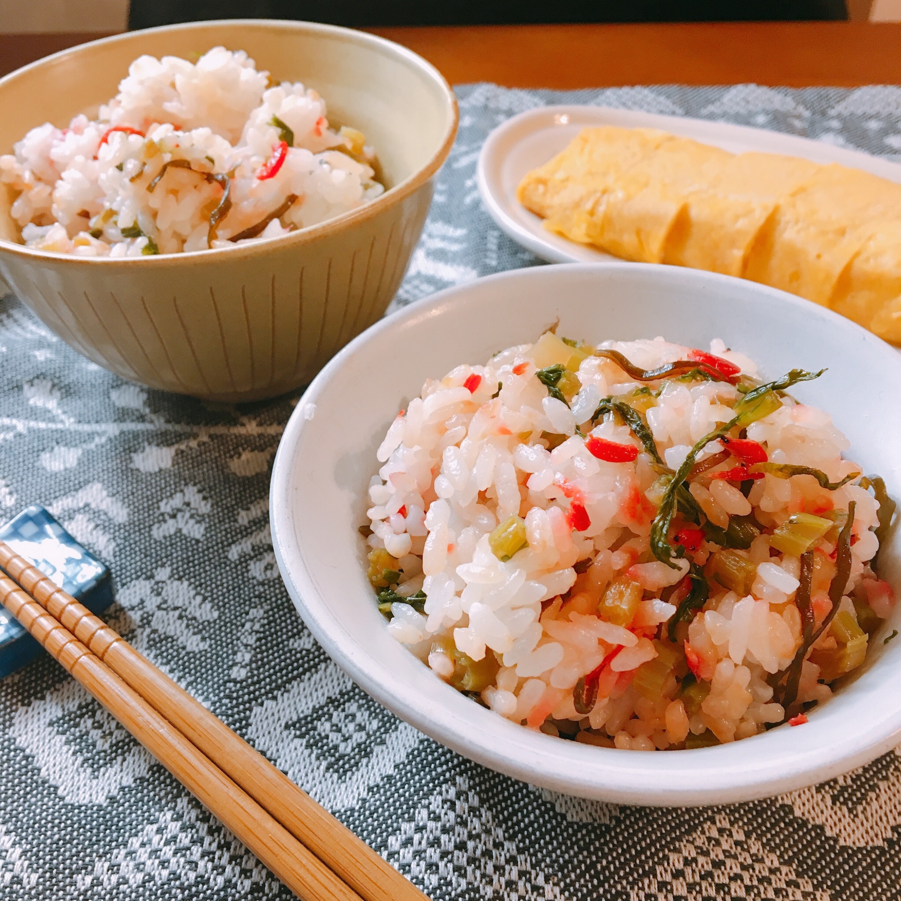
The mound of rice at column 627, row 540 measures 95mm across.
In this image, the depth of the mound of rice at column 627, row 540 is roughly 217mm.
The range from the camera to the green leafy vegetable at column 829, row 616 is 210mm.
